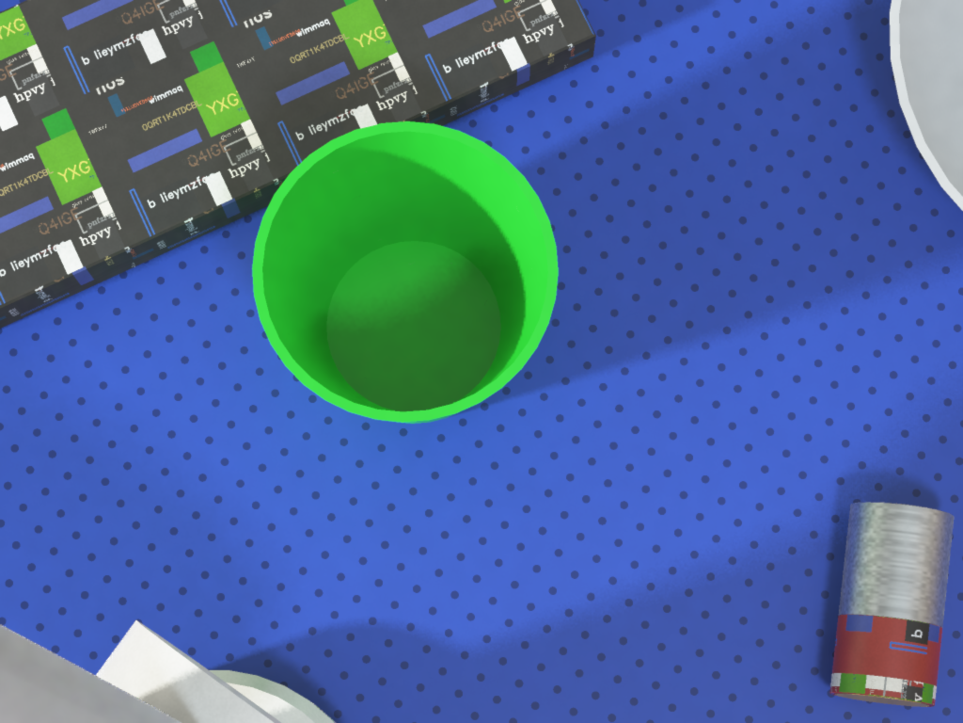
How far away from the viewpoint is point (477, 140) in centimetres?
82.6

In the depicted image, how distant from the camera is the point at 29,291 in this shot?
0.890 m

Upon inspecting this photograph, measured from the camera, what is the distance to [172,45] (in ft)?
2.964

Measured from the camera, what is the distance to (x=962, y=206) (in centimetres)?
87.0

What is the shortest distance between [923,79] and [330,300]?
20.6 cm

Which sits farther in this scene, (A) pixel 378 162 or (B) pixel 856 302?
(B) pixel 856 302

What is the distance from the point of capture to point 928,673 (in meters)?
0.869

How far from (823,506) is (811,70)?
147mm

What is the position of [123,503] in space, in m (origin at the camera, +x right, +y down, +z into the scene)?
(-0.117, 0.046, 0.906)

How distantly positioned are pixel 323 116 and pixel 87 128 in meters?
0.076

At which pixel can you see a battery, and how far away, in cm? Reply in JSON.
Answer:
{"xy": [891, 603], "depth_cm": 86.7}

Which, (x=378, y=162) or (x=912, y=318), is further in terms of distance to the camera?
(x=912, y=318)

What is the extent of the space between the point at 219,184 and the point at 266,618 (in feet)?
0.462

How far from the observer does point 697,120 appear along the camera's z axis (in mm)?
927

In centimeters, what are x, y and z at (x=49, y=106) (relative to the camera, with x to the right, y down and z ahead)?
(-14.0, -8.3, 90.0)

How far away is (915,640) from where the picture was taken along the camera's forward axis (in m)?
0.866

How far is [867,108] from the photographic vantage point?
927mm
